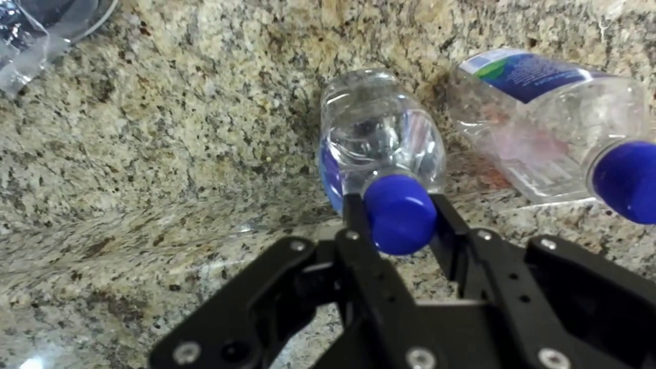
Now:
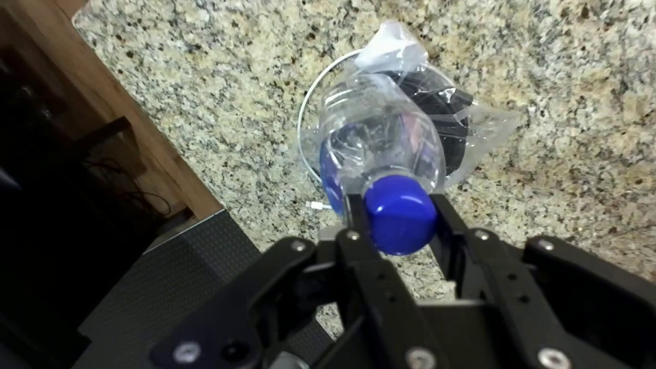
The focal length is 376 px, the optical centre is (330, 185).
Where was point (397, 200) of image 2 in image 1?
moved
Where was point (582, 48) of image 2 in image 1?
out of view
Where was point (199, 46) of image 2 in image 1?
out of view
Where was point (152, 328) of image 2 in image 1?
out of view
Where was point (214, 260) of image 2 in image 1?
out of view
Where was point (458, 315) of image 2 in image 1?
on the gripper
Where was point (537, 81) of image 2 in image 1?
out of view
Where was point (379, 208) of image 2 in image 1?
moved
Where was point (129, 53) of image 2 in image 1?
out of view
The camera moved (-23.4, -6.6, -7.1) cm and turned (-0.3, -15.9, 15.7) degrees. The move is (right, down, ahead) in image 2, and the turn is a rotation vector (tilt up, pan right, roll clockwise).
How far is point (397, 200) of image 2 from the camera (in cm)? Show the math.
Match in image 1: it moved, so can't triangulate
Depth by eye ≈ 15.4 cm
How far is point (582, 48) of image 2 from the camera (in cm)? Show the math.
Match in image 1: out of view, so can't triangulate
Depth by eye ≈ 31.6 cm
